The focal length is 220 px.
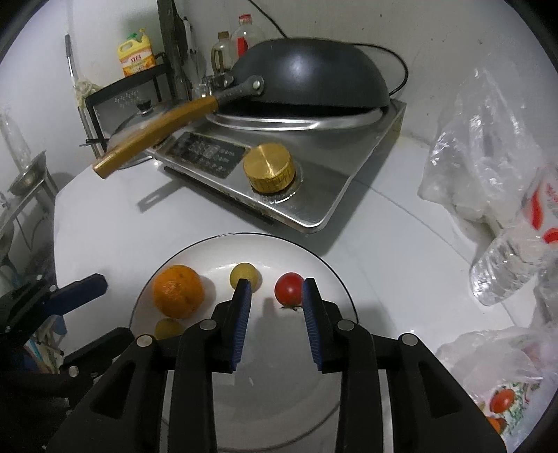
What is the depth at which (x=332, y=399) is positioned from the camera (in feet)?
0.326

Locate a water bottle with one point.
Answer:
(516, 251)

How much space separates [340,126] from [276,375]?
25.7cm

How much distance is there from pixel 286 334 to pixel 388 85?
522 millimetres

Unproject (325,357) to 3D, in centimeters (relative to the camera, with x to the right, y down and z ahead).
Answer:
(1.8, 4.7, 6.6)

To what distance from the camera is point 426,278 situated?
0.585 ft

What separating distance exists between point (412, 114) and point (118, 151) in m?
0.557

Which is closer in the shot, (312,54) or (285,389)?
(285,389)

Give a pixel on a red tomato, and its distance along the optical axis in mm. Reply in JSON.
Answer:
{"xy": [288, 289], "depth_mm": 154}

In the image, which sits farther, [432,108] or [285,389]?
[432,108]

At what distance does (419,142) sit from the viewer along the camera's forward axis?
0.382 meters

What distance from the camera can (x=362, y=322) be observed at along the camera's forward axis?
0.160 metres

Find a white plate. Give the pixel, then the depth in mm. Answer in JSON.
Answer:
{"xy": [314, 401], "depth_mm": 107}

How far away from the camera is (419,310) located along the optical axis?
0.519 ft

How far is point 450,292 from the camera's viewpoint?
16.3 cm

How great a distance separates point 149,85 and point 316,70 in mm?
940

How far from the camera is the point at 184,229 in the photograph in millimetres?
243

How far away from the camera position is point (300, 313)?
163mm

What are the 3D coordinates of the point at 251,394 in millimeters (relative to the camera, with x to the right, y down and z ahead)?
(-18, 122, 122)

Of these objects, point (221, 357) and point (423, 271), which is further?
point (423, 271)
